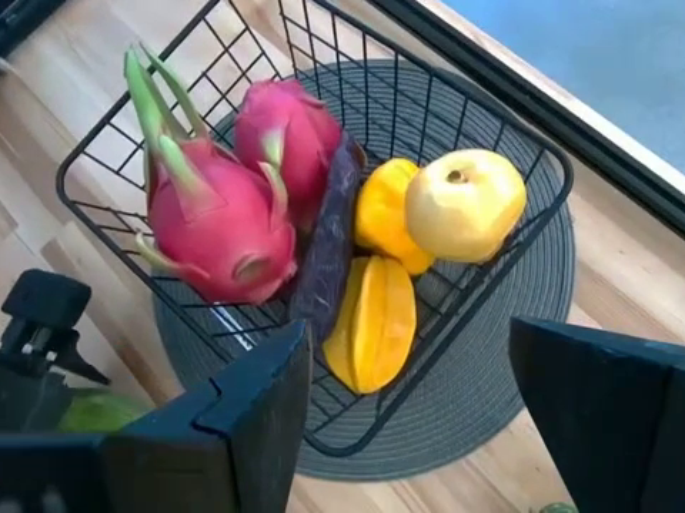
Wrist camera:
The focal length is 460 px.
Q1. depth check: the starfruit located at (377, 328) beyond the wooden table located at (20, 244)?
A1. no

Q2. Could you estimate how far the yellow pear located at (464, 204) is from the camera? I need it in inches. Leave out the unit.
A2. 10.6

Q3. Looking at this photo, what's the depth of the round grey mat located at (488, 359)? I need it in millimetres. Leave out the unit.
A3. 366

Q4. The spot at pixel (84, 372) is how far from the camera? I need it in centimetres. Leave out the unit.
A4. 40.5

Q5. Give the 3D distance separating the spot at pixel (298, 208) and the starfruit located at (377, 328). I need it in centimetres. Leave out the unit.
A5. 10.8

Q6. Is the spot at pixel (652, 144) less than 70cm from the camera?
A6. no

